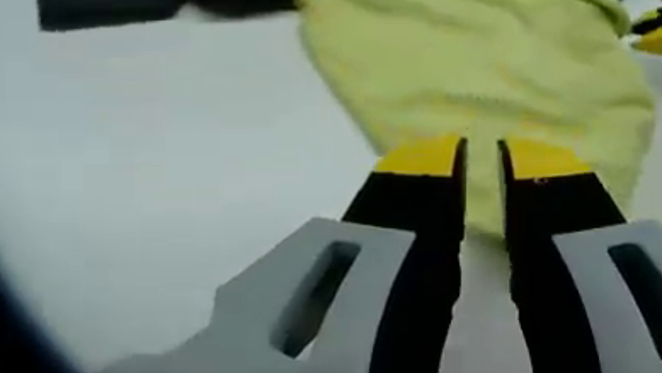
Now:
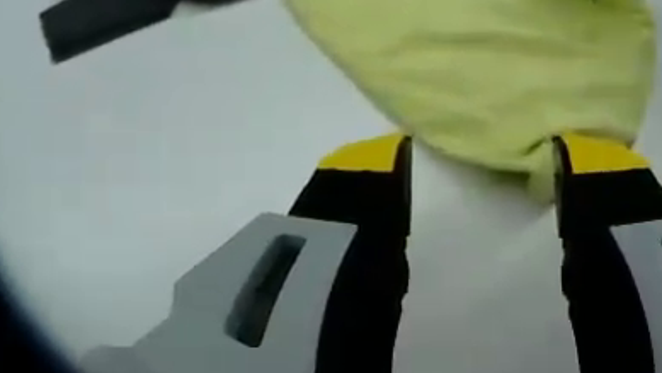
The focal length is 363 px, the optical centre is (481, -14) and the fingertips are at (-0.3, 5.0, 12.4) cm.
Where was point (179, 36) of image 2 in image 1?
[183, 40]
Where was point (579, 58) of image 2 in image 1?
[582, 138]
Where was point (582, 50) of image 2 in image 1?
[586, 130]
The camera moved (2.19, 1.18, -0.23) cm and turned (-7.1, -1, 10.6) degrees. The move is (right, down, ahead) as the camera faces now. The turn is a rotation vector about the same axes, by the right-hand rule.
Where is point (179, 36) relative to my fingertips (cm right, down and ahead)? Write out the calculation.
In image 1: (183, 40)
Lens distortion: too large to triangulate
Depth by eye ~ 16.1 cm
Right of the camera ~ -18.3 cm
Down from the camera ~ 3.0 cm
From the fingertips = (right, down, depth) - fingertips = (-18.3, 3.0, 16.1) - (-0.3, 5.0, 12.4) = (-18.0, -2.0, 3.7) cm
Between the fingers? no
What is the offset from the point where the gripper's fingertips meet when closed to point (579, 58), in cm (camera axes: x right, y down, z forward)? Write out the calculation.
In image 1: (582, 138)
Lens distortion: too large to triangulate
Depth by eye ~ 25.1 cm
Right of the camera ~ 7.0 cm
Down from the camera ~ 5.2 cm
From the fingertips = (right, down, depth) - fingertips = (7.0, 5.2, 25.1) - (-0.3, 5.0, 12.4) = (7.3, 0.2, 12.7) cm
Between the fingers? no
